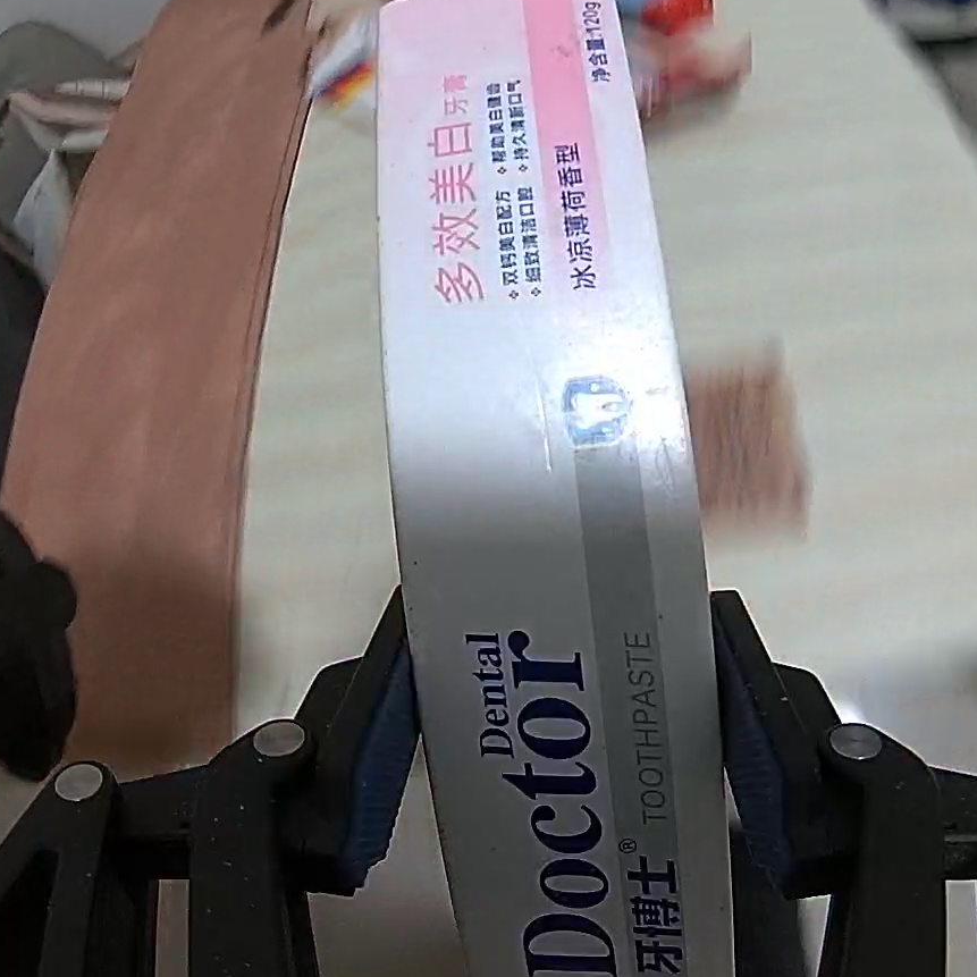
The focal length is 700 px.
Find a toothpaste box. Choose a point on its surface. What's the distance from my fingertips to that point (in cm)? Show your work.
Where the fingertips would meet: pixel (571, 617), depth ≈ 12.9 cm
Toothpaste box: pixel (548, 535), depth ≈ 9.9 cm
Ahead = object depth − fingertip depth = 9.9 − 12.9 = -3.0 cm
Right of the fingertips ≈ -0.4 cm
Down from the fingertips ≈ -2.1 cm
Straight-line distance = √(ahead² + right² + down²) = √((-3.0)² + (-0.4)² + (-2.1)²) = 3.7 cm
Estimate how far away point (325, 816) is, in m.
0.065
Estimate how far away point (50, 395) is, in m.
0.414
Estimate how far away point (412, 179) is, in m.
0.107
